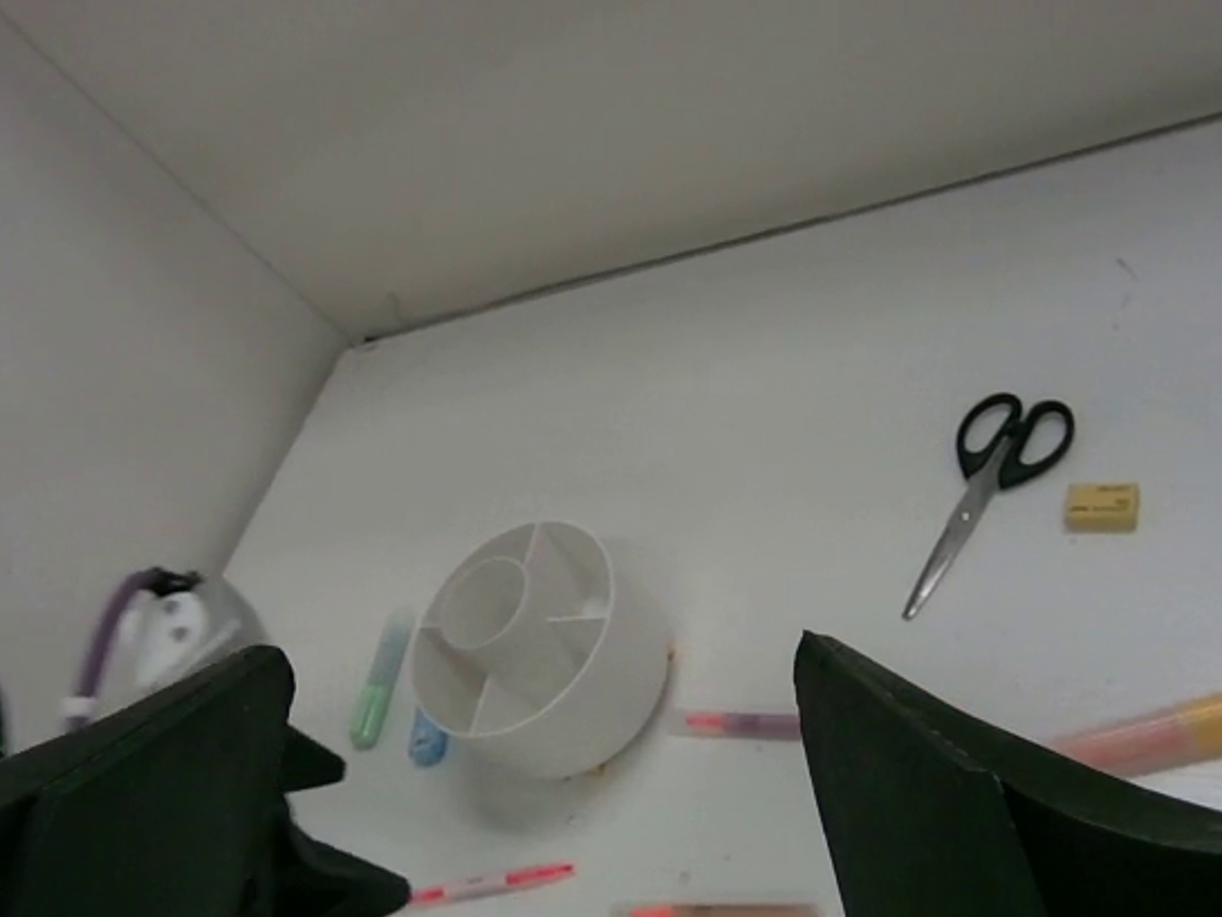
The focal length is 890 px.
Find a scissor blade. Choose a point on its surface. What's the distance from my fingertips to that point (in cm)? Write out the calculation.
Where the fingertips would meet: at (540, 659), depth ~ 14.9 cm
Scissor blade: at (967, 510), depth ~ 51.2 cm
Forward = object depth - fingertip depth = 51.2 - 14.9 = 36.3 cm
Right of the fingertips ~ 23.5 cm
Down from the fingertips ~ -3.9 cm
Total distance = sqrt(forward**2 + right**2 + down**2) = sqrt(36.3**2 + 23.5**2 + (-3.9)**2) = 43.4 cm
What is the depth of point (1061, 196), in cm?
60.9
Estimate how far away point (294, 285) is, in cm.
107.8
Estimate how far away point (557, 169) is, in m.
0.800
